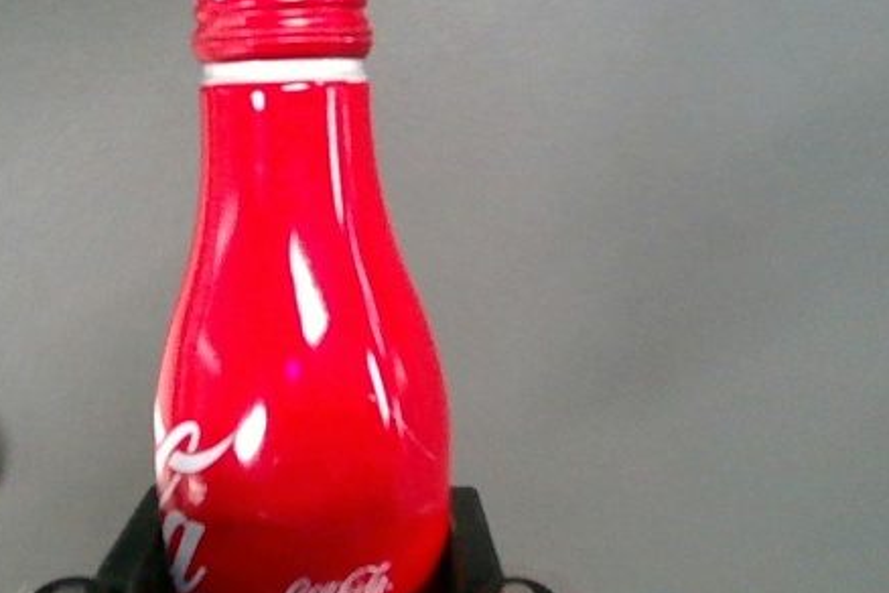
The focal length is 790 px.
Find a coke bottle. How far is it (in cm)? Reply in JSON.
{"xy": [299, 409], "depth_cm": 12.0}
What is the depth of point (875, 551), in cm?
42.9
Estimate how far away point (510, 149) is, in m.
0.379
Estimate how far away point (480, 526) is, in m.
0.130
